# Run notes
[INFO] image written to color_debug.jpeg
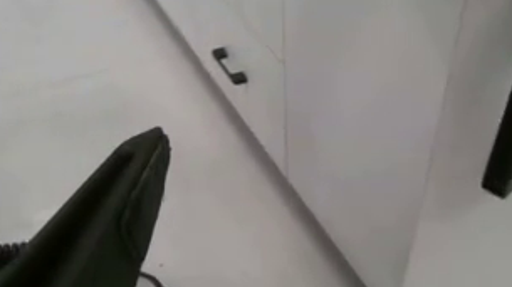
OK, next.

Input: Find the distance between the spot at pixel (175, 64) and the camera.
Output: 50.4 inches
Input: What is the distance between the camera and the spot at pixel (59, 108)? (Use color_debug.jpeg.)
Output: 47.9 inches
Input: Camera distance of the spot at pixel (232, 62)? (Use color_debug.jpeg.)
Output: 37.5 inches
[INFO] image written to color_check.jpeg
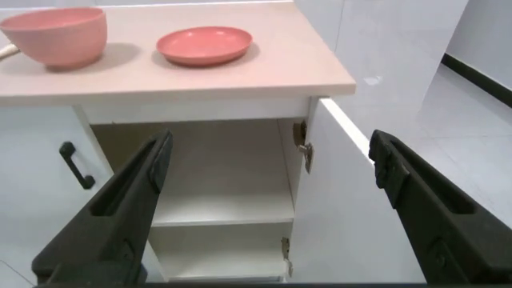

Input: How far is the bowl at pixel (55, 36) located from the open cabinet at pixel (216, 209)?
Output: 17.9 inches
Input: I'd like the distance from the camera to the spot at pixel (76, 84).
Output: 15.2 inches
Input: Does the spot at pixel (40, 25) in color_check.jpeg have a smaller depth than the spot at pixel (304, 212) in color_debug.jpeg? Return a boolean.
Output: True
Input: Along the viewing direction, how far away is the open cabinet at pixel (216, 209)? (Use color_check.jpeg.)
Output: 25.1 inches
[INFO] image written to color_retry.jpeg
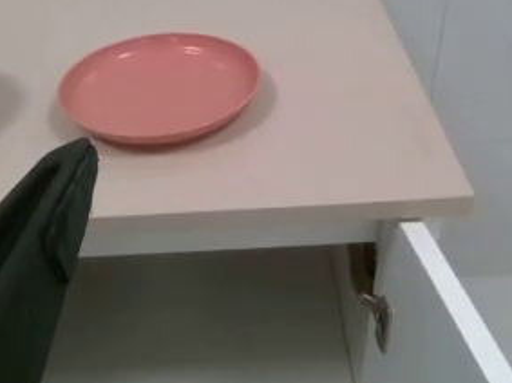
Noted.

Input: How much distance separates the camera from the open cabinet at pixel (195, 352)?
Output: 28.7 inches
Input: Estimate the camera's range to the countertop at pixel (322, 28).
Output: 23.5 inches
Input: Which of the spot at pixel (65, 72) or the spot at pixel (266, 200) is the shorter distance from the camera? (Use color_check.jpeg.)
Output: The spot at pixel (65, 72)
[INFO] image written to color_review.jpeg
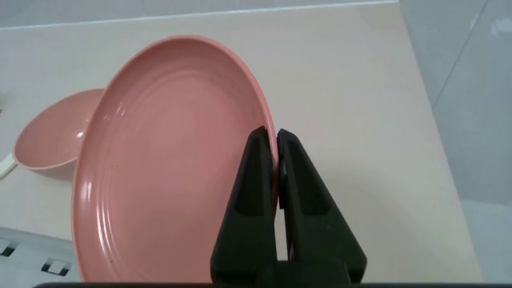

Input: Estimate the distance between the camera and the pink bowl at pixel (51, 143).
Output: 14.8 inches
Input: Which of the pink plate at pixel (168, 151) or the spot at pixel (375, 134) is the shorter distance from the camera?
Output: The pink plate at pixel (168, 151)
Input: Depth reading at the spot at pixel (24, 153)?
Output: 13.4 inches
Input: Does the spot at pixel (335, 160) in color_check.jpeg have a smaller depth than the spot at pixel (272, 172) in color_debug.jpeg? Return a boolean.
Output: True
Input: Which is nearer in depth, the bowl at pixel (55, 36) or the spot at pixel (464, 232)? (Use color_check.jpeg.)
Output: The spot at pixel (464, 232)
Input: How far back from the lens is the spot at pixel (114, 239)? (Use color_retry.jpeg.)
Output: 16.2 inches
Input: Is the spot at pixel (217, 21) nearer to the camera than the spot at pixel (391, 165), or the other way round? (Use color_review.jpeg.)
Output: The spot at pixel (391, 165)
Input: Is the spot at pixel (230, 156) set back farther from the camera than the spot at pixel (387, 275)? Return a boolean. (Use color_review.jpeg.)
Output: False
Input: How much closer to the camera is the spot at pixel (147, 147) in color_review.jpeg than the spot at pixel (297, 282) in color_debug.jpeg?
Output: 26.6 inches
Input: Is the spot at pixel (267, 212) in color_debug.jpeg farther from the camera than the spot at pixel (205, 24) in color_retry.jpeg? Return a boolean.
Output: True
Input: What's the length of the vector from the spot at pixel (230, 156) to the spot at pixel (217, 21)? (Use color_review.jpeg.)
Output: 22.6 inches
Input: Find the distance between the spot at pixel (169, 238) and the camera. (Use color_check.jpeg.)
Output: 34.5 inches
